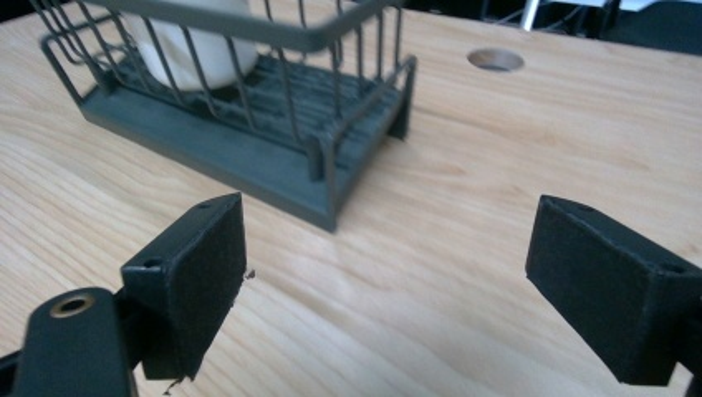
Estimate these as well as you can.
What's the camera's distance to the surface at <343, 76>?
Approx. 8.8 inches.
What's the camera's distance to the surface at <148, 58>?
Approx. 7.9 inches.
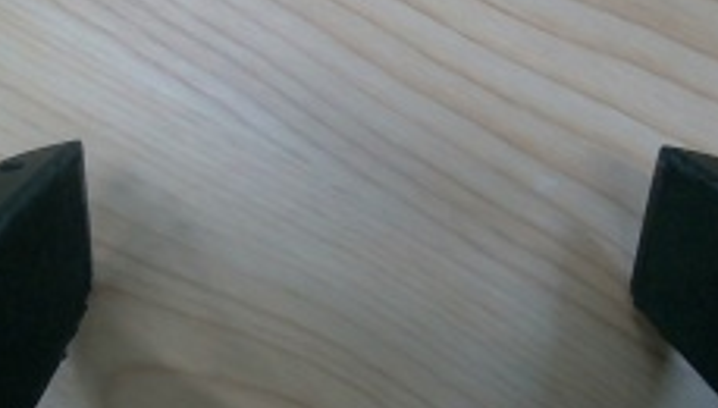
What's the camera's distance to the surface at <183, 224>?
Approx. 4.1 inches.
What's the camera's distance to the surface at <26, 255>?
Approx. 2.8 inches.
